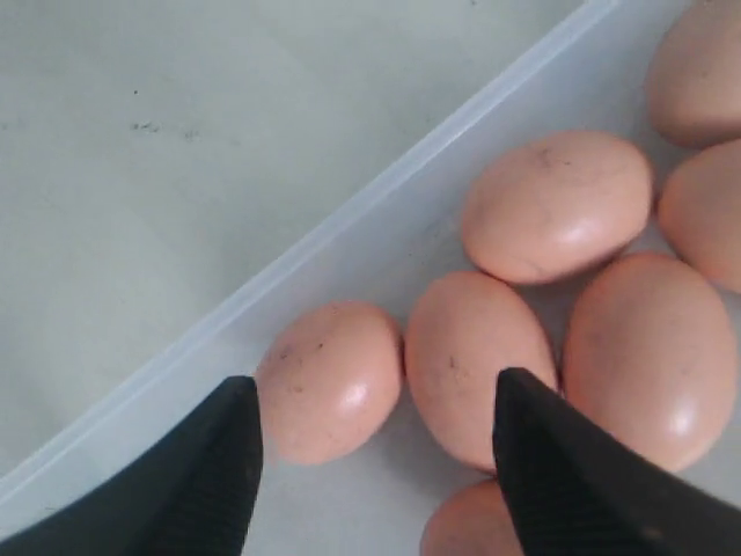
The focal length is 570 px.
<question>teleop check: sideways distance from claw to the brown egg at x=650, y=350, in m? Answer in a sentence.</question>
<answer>Seen from the wrist camera, the brown egg at x=650, y=350 is offset from the fingertips by 0.070 m to the right.</answer>
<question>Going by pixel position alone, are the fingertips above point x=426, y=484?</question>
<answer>Yes.</answer>
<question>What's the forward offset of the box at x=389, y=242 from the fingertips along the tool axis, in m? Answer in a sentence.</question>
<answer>In the gripper's forward direction, the gap from the tips to the box at x=389, y=242 measures 0.106 m.</answer>
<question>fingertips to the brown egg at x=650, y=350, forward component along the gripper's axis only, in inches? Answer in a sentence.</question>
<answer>Projected onto the approach axis, the distance from the fingertips to the brown egg at x=650, y=350 comes to 1.1 in.</answer>
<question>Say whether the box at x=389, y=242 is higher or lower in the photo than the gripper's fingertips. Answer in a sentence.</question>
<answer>The box at x=389, y=242 is higher in the photo.</answer>
